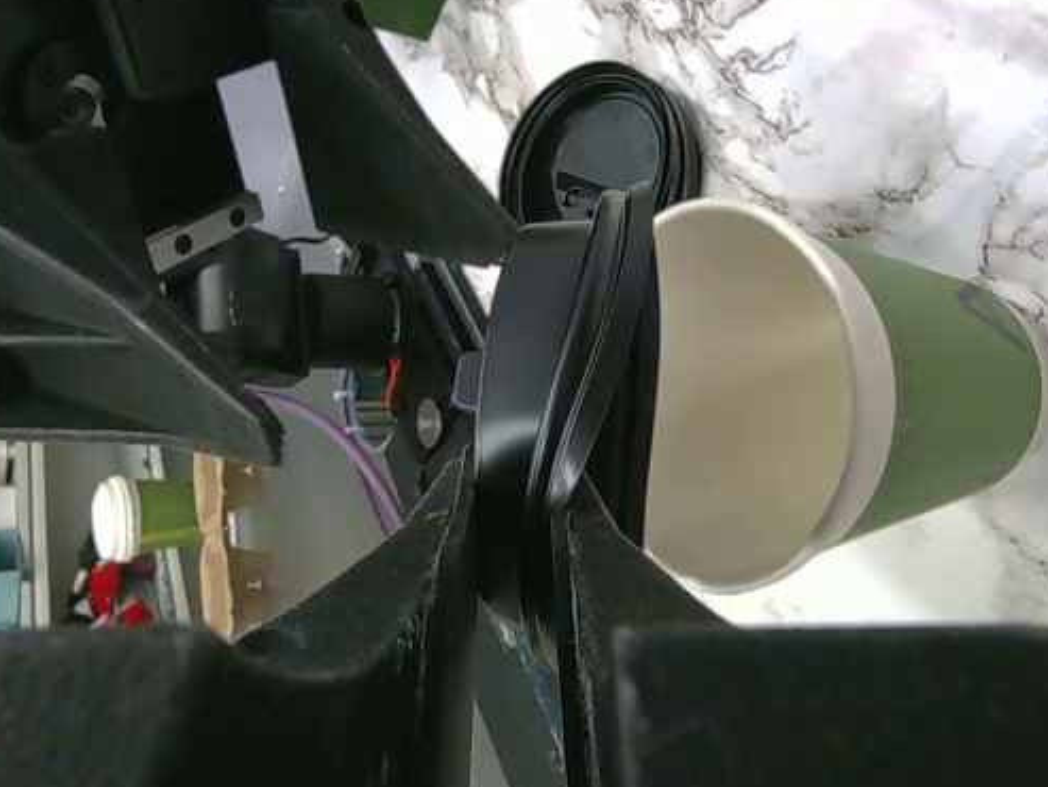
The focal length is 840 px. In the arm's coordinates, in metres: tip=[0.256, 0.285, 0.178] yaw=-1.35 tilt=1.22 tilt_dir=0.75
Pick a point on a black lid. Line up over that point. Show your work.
Black lid: pixel (560, 381)
Going straight down, the gripper lands at: (993, 448)
Gap right in the picture ≈ 0.026 m (measured in the arm's xy plane; from this camera angle, the point appears left of the landing spot)
Gap up in the picture ≈ 0.015 m
Picture right, in the arm's axes = (cos(yaw), sin(yaw)) = (cos(-1.35), sin(-1.35)) = (0.219, -0.976)
Picture up, in the arm's axes = (-sin(yaw), cos(yaw)) = (0.976, 0.219)
Move = gap right × picture right + gap up × picture up = 0.026 × (0.219, -0.976) + 0.015 × (0.976, 0.219) = (0.020, -0.022) m
Target = tip + move = (0.256, 0.285) + (0.020, -0.022) = (0.276, 0.263) m
Distance to move = √(0.020² + (-0.022)²) = 0.030 m
Already lined up (within 0.02 m)? 0.030 ≥ 0.02, so no
